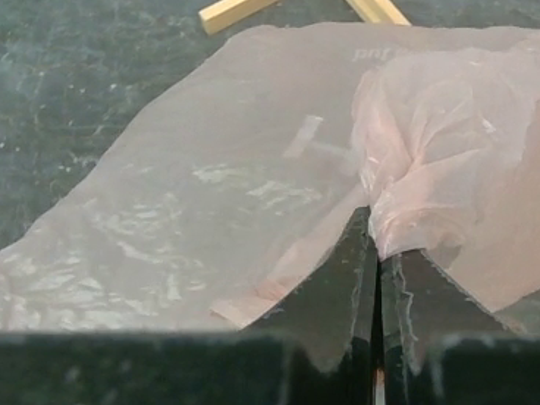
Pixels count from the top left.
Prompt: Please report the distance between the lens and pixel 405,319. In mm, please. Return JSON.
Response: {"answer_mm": 82}

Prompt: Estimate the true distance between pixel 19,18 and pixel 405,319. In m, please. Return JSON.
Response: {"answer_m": 0.616}

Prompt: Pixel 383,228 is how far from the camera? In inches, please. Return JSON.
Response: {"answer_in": 4.9}

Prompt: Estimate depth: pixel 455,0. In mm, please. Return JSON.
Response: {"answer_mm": 600}

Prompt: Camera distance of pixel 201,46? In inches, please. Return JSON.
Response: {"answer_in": 23.5}

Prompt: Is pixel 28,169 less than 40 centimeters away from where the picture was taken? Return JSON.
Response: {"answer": false}

